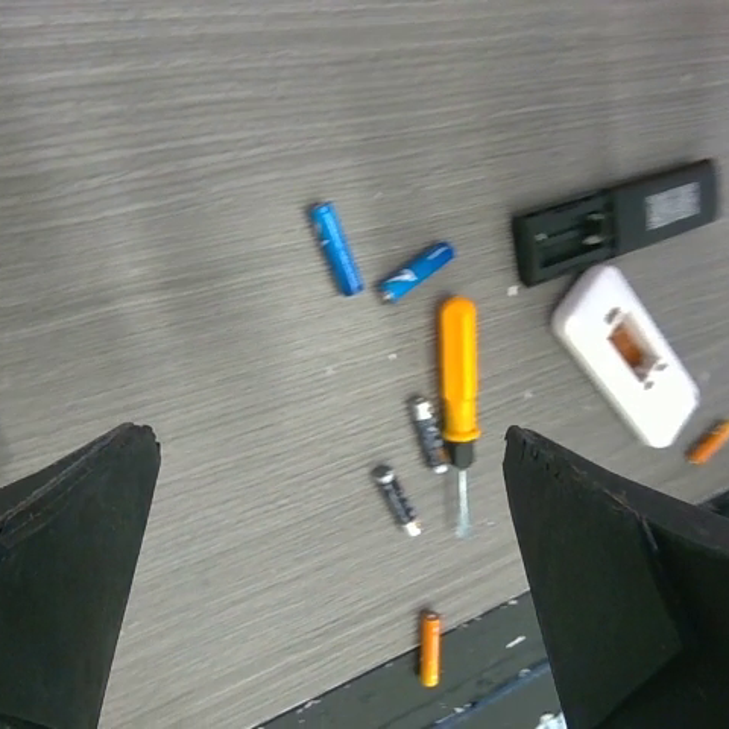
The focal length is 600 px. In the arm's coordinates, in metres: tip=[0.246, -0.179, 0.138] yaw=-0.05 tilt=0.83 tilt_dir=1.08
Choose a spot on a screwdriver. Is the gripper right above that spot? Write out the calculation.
Screwdriver: pixel (457, 315)
Going straight down, the gripper lands at: (210, 371)
Error right in the picture ≈ 0.119 m
Error up in the picture ≈ 0.023 m
Picture right, in the arm's axes = (cos(yaw), sin(yaw)) = (cos(-0.05), sin(-0.05)) = (0.999, -0.050)
Picture up, in the arm's axes = (-sin(yaw), cos(yaw)) = (0.050, 0.999)
Move = error right × picture right + error up × picture up = 0.119 × (0.999, -0.050) + 0.023 × (0.050, 0.999) = (0.120, 0.017) m
New position = tip + move = (0.246, -0.179) + (0.120, 0.017) = (0.366, -0.162) m
Length of the move = √(0.120² + 0.017²) = 0.121 m
Lined up (within 0.02 m)? 0.121 ≥ 0.02, so no
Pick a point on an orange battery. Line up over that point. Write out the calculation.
Orange battery: pixel (430, 621)
Going straight down, the gripper lands at: (210, 371)
Error right in the picture ≈ 0.118 m
Error up in the picture ≈ -0.148 m
Picture right, in the arm's axes = (cos(yaw), sin(yaw)) = (cos(-0.05), sin(-0.05)) = (0.999, -0.050)
Picture up, in the arm's axes = (-sin(yaw), cos(yaw)) = (0.050, 0.999)
Move = error right × picture right + error up × picture up = 0.118 × (0.999, -0.050) + (-0.148) × (0.050, 0.999) = (0.110, -0.154) m
New position = tip + move = (0.246, -0.179) + (0.110, -0.154) = (0.356, -0.333) m
Length of the move = √(0.110² + (-0.154)²) = 0.189 m
Lined up before moving (within 0.02 m)? 0.189 ≥ 0.02, so no
